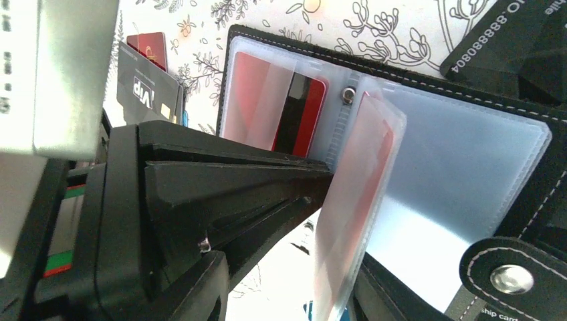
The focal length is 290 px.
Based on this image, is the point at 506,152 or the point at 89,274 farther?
the point at 506,152

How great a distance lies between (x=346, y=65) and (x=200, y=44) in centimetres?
10.2

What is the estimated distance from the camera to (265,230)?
0.125 meters

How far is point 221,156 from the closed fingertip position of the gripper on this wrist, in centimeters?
4.6

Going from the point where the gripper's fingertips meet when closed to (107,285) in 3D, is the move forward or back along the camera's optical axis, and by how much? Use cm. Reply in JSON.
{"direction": "back", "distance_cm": 3.5}

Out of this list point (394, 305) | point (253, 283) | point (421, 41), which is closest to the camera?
point (394, 305)

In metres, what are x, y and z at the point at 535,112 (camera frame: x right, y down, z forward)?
(0.077, -0.016, 0.088)

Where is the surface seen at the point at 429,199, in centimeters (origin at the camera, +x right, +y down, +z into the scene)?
(5.6, 1.4, 11.0)

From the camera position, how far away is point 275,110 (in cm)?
14.0

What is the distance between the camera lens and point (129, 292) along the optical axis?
0.063 m

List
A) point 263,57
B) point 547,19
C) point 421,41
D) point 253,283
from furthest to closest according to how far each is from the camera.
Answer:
point 253,283
point 263,57
point 421,41
point 547,19

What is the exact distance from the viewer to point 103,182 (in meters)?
0.084

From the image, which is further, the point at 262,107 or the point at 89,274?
the point at 262,107

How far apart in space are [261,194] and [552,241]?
0.098m

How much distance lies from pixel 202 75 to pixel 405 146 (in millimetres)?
132

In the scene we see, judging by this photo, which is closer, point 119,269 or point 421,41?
point 119,269

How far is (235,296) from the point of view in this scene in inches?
8.56

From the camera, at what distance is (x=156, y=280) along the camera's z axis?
0.268 ft

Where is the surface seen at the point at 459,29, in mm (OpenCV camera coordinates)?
(60, -46, 97)

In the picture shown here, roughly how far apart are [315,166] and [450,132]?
5.3 cm

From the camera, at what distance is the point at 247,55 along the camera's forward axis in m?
0.147

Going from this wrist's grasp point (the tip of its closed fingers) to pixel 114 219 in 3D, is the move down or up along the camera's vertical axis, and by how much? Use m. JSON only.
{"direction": "up", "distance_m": 0.020}

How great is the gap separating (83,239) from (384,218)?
10.6 cm

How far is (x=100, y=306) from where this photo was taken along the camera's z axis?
0.061 metres

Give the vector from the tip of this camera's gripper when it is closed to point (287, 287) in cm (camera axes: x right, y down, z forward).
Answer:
(0.0, 4.4, 8.4)

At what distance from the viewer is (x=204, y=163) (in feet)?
0.324

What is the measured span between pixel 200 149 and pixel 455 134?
0.092 m
